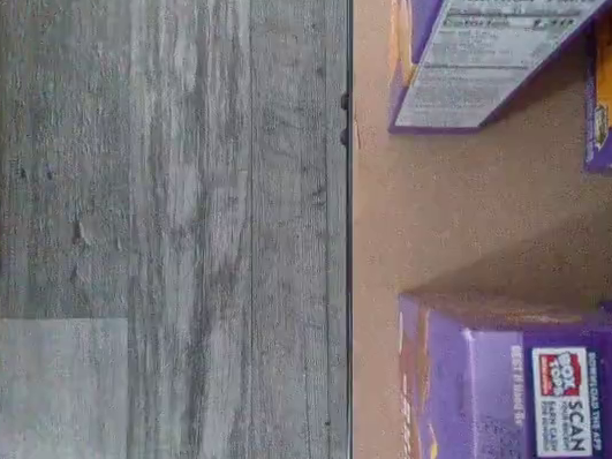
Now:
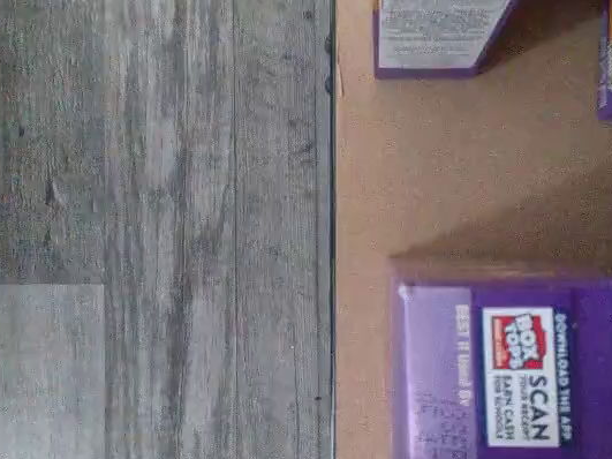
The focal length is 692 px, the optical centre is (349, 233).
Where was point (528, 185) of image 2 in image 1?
[524, 229]
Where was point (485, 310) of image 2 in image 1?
[534, 350]
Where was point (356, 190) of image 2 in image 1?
[371, 233]
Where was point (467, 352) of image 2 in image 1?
[521, 383]
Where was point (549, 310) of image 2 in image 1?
[583, 350]
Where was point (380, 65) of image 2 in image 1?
[397, 123]
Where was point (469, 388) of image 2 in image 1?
[522, 411]
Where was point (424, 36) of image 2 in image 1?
[442, 104]
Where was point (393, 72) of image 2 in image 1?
[406, 129]
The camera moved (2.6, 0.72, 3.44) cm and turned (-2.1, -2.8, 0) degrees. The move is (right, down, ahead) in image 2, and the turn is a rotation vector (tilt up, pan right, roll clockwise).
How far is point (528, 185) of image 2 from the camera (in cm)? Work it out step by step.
Same point in image 1: (524, 229)
Lens distortion: small
Without the rotation = (524, 229) rotated by (2.1, 2.8, 0) degrees = (561, 203)
Disparity in x = 561 - 528 = 33 px
Pixels from centre = 561 - 349 = 212 px
Depth = (focal length * move right - pixels from centre * move ahead) / disparity = (692 * 2.6 - 212 * 3.44) / 33 = (1799.2 - 729.28) / 33 = 1069.92 / 33 = 32.4 cm
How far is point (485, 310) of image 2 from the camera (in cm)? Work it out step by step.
Same point in image 1: (534, 350)
Lens distortion: small
Without the rotation = (534, 350) rotated by (2.1, 2.8, 0) degrees = (570, 326)
Disparity in x = 570 - 485 = 85 px
Pixels from centre = 570 - 349 = 221 px
Depth = (focal length * move right - pixels from centre * move ahead) / disparity = (692 * 2.6 - 221 * 3.44) / 85 = (1799.2 - 760.24) / 85 = 1038.96 / 85 = 12.2 cm
